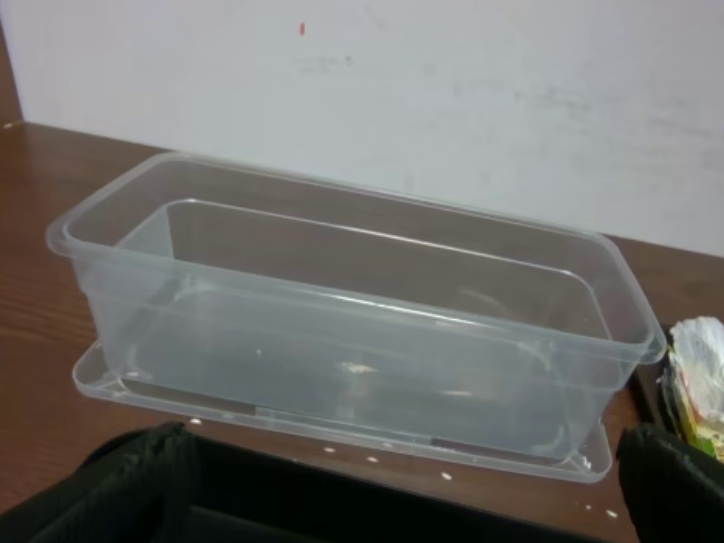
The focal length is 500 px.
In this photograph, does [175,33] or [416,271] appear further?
[175,33]

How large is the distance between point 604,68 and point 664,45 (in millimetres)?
62

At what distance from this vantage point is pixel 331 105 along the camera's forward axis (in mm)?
598

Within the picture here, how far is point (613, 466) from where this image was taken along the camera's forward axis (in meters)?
0.295

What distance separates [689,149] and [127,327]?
1.921ft

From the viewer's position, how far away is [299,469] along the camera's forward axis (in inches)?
9.20

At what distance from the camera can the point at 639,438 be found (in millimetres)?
90

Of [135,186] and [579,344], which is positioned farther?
[135,186]

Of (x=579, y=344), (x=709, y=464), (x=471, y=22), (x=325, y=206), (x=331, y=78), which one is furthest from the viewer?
(x=331, y=78)

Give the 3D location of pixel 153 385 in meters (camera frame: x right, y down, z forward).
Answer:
(-0.127, 0.070, 0.320)

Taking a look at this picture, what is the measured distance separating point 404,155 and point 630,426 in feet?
1.309

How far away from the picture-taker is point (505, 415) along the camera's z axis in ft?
0.939

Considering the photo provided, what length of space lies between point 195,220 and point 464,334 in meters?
0.224

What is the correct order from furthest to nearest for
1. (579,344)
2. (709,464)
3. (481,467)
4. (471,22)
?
(471,22)
(481,467)
(579,344)
(709,464)

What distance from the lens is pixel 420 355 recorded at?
270 mm

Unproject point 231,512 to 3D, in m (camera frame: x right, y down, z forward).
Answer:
(-0.064, 0.119, 0.252)

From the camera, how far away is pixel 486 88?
21.74 inches

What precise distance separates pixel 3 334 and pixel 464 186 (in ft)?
1.547

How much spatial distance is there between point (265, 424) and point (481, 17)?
45.7 centimetres

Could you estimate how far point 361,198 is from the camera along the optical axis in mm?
354

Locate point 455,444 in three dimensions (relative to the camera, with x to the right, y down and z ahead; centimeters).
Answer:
(5.7, 10.5, 30.1)

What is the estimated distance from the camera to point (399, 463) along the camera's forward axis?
0.289 meters

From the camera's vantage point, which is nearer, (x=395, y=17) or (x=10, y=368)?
(x=10, y=368)
